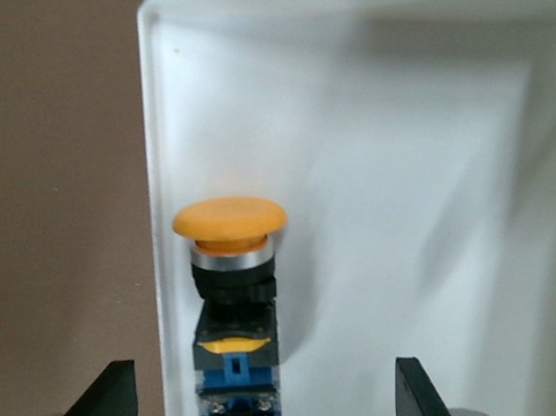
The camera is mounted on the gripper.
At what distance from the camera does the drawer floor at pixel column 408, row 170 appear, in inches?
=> around 6.2in
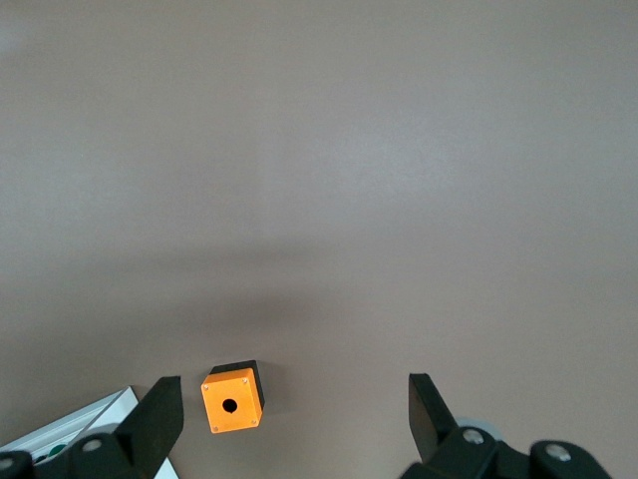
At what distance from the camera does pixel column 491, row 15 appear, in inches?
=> around 21.9in
